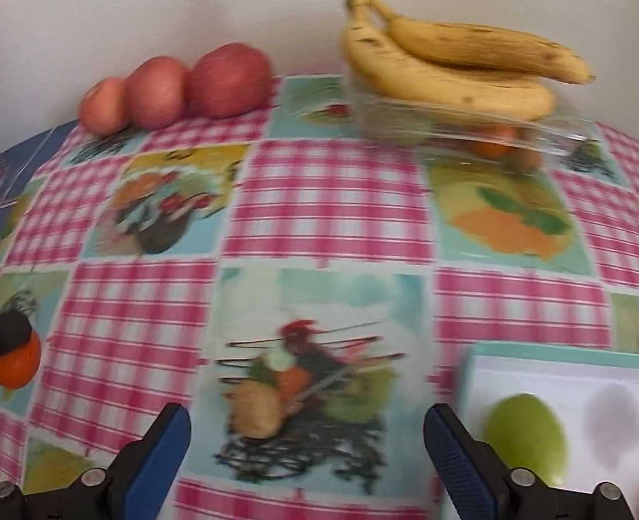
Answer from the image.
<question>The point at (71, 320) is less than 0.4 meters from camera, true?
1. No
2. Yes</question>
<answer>2</answer>
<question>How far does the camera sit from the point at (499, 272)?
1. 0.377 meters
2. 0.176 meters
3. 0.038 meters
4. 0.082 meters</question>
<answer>2</answer>
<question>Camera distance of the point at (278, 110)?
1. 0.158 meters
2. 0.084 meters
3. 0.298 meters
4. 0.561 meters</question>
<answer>3</answer>
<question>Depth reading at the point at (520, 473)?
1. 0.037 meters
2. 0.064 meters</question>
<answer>2</answer>
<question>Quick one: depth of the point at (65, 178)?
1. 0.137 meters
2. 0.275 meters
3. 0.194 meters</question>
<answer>2</answer>
